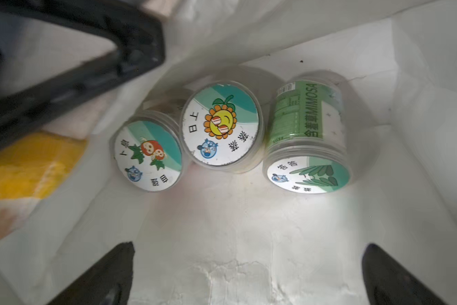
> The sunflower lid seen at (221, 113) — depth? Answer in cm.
about 20.9cm
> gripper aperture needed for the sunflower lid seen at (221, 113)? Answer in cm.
about 7.5cm
